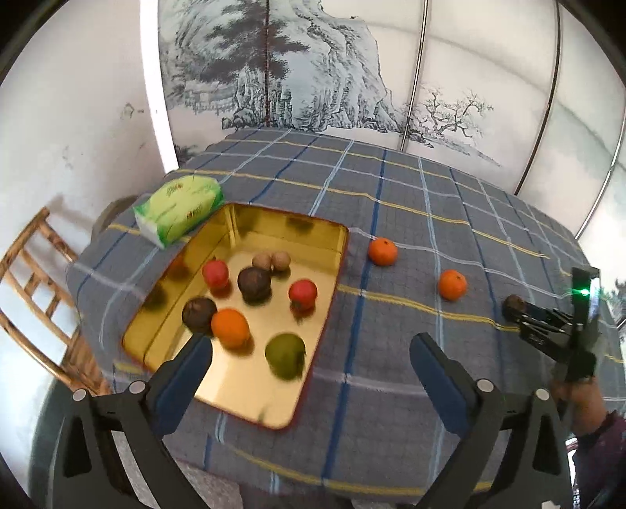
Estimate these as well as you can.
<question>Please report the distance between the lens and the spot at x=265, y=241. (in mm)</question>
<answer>about 334 mm</answer>
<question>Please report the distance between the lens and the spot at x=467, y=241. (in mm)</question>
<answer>about 366 mm</answer>
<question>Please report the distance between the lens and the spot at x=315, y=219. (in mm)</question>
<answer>about 296 mm</answer>
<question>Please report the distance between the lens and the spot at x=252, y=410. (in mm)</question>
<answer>about 189 mm</answer>
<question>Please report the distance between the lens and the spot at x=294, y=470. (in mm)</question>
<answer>about 155 mm</answer>
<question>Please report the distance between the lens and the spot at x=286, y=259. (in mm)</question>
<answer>about 289 mm</answer>
